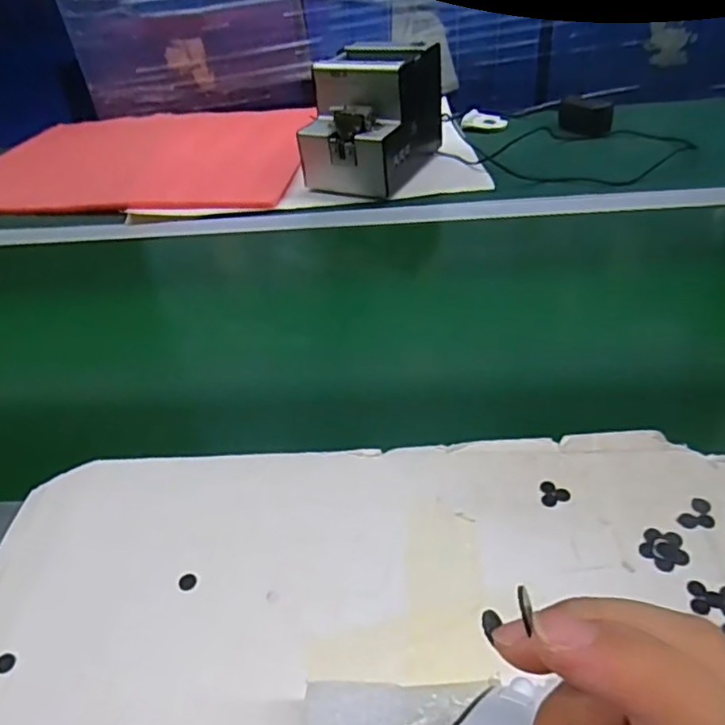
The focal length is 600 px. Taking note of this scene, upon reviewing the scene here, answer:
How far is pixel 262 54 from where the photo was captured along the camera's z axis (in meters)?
1.052

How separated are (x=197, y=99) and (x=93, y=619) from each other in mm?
989

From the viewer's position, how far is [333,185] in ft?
2.596

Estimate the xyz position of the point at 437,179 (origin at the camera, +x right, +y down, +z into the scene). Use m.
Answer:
(0.101, -0.247, 0.810)

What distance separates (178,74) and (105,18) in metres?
0.138

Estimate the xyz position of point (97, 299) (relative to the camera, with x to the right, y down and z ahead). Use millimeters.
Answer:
(-700, -167, 1587)

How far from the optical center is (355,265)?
124.3 centimetres

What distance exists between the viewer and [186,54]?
3.428 ft

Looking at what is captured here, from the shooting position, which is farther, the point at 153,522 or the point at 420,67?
the point at 420,67

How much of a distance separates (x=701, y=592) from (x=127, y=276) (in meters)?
1.515

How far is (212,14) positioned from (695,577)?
1.060 metres

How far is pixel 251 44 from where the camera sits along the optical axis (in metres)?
1.038

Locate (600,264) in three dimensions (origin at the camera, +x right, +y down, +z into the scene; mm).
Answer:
(479, -198, 1210)

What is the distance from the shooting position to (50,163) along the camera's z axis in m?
0.982

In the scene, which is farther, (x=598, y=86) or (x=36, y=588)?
(x=598, y=86)

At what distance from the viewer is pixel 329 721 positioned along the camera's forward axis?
0.849ft

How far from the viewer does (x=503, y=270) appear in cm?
124.7

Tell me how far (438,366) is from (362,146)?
665 millimetres

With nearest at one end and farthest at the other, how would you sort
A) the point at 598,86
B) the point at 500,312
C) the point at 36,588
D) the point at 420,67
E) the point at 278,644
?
the point at 278,644 < the point at 36,588 < the point at 420,67 < the point at 598,86 < the point at 500,312

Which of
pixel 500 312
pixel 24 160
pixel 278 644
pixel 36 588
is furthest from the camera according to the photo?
pixel 500 312

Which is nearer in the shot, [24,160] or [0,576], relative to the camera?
[0,576]

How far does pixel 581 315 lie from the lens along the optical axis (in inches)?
49.17

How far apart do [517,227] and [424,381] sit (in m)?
0.381
